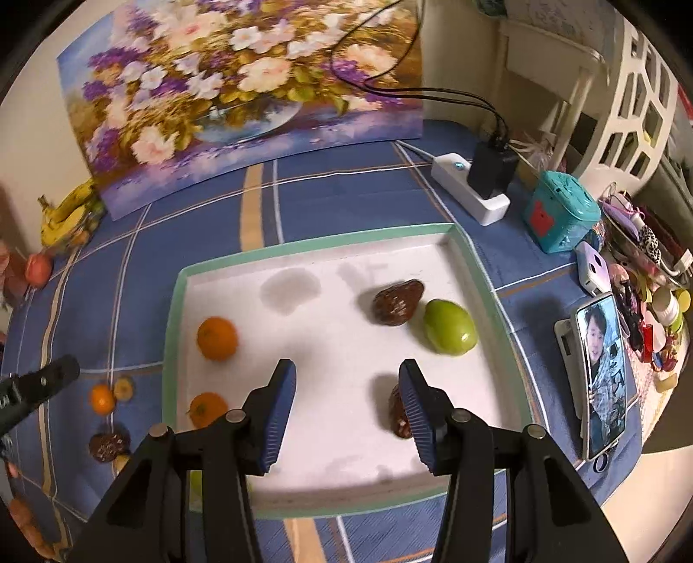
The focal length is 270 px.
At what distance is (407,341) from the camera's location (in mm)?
221

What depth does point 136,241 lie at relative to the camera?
304 mm

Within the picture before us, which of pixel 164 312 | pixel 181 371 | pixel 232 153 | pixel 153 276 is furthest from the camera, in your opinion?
pixel 232 153

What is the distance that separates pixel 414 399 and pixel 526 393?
14.9cm

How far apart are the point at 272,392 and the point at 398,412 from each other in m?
0.114

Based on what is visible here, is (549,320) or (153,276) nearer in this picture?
(549,320)

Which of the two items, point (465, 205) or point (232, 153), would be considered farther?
point (232, 153)

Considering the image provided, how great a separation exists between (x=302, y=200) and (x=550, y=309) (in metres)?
0.318

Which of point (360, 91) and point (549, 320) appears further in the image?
point (360, 91)

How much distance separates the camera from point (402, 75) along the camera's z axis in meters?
0.293

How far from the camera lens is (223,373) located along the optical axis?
213mm

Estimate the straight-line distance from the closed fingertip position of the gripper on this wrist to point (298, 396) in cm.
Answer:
9.4

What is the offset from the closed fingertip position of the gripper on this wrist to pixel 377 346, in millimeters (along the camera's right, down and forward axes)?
(26, 5, 91)

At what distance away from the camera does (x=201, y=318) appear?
0.782ft

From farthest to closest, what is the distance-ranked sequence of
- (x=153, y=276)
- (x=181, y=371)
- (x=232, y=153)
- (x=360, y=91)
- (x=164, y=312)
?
(x=232, y=153) → (x=360, y=91) → (x=153, y=276) → (x=164, y=312) → (x=181, y=371)

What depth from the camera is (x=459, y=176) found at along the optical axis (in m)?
0.292

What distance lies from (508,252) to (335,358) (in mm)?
228

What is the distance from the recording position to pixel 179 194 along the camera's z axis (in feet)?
1.143

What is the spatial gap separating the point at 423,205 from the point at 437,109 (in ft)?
1.006

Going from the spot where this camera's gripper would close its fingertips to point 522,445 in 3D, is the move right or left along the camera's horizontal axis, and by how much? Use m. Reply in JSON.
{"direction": "right", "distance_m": 0.051}

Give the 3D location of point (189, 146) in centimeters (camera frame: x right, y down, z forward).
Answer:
(-23.9, -23.3, 30.8)

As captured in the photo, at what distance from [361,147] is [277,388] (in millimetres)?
394

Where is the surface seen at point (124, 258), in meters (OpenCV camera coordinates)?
(-0.325, -0.057, 0.289)

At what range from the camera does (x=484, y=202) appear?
0.270m

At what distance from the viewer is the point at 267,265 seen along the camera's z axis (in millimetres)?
257

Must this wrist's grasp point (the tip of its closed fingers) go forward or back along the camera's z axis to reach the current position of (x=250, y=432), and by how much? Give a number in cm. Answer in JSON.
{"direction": "back", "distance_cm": 5.8}

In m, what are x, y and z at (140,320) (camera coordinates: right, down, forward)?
(-0.238, 0.027, 0.241)
